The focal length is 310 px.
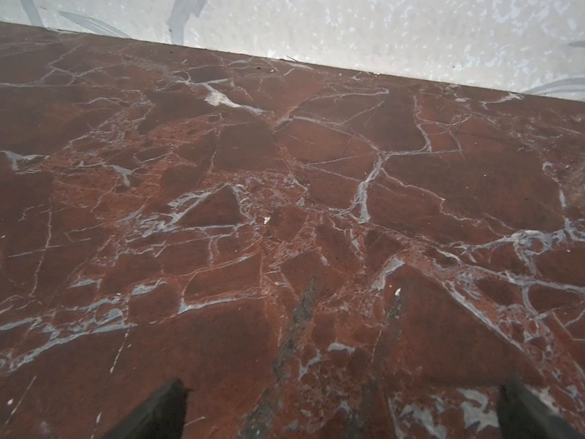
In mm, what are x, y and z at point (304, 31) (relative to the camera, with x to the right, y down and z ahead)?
(18, -227, 399)

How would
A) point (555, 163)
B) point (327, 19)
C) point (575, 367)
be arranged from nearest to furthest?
point (575, 367), point (555, 163), point (327, 19)

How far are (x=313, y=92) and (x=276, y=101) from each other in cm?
4.3

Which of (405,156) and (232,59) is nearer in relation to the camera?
(405,156)

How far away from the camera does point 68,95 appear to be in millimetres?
342

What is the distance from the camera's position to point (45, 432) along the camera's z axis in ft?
0.517

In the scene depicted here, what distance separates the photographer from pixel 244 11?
40.4 cm

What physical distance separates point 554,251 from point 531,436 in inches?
7.30

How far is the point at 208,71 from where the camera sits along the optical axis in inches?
14.56

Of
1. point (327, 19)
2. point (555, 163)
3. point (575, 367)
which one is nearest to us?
point (575, 367)

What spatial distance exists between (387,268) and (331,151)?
120mm

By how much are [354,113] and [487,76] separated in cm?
20.6

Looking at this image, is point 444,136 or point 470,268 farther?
point 444,136

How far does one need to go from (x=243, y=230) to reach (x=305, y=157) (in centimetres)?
8.8

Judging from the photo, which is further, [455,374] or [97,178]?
[97,178]

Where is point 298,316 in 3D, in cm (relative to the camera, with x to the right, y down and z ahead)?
(0.5, 5.3, 18.2)

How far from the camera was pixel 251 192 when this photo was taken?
0.247 metres

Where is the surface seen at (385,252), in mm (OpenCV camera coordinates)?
(65, 21, 206)

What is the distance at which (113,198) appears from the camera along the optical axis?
249mm

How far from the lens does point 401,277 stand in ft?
0.635

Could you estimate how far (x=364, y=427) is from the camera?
0.146m

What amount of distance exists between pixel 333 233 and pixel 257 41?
0.318m

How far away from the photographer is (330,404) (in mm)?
153
